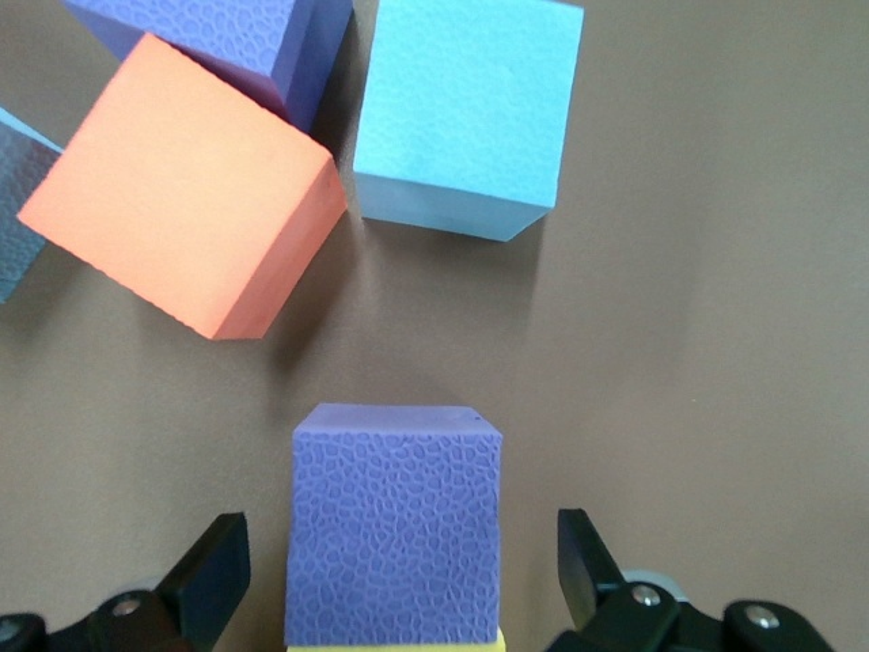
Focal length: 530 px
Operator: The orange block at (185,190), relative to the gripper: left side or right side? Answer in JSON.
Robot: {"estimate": "left"}
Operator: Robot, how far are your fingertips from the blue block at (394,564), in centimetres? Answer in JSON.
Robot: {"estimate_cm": 2.1}
